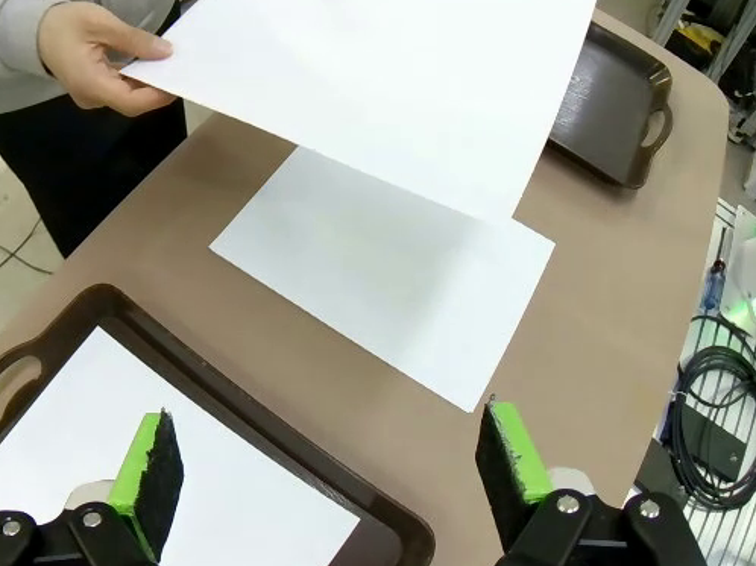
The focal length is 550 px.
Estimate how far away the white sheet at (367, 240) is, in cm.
57.5
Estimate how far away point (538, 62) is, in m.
0.310
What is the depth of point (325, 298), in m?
0.525
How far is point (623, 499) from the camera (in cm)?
44.8
